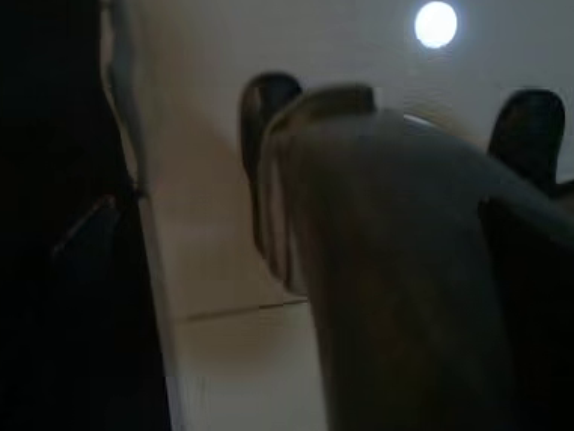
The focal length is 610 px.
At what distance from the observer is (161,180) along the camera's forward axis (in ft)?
1.857

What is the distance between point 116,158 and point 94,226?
0.471 m

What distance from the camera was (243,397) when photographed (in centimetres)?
64.1

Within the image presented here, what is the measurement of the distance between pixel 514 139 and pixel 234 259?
0.302m

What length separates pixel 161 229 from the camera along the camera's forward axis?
577 millimetres

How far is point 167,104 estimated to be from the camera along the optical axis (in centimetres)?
55.0

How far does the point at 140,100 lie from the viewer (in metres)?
0.544

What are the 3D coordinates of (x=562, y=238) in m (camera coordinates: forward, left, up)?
(0.094, -0.042, -0.003)

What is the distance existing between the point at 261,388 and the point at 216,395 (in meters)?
0.047

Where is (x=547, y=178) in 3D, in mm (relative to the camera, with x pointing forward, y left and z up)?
(615, -261, 37)

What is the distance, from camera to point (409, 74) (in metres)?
0.573

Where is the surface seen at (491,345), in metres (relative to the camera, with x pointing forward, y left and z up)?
(0.108, -0.035, -0.022)

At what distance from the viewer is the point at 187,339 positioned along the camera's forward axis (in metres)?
0.616

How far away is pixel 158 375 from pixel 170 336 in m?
0.042

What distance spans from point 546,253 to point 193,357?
0.561 meters

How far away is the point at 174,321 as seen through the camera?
1.995ft

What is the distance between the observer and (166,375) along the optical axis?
2.026 feet
